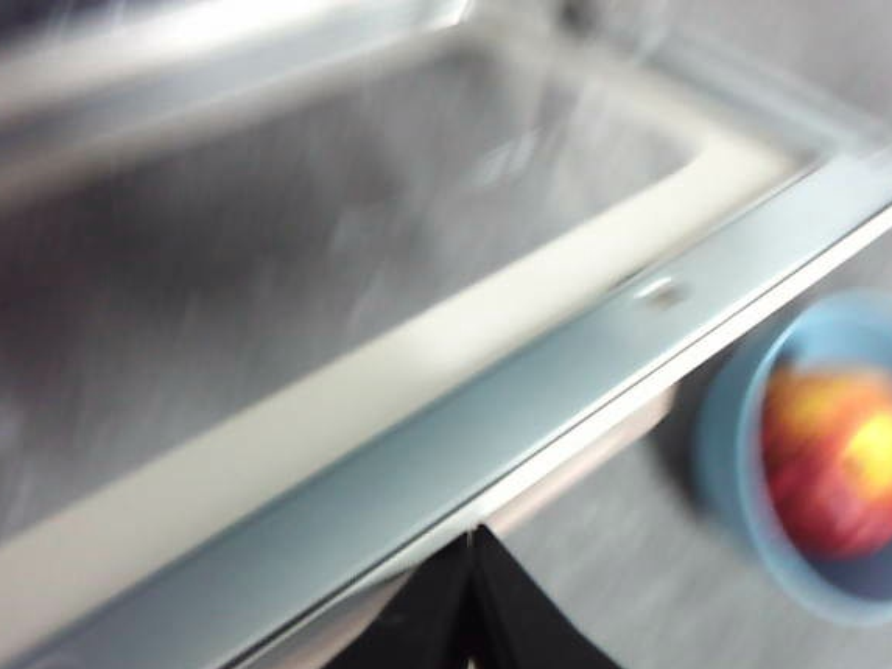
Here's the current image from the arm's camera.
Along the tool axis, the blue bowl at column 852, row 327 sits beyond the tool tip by 17.7 cm.
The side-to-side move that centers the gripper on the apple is 13.3 cm right.
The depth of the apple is 25.5 cm.
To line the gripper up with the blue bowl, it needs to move 15.6 cm right.
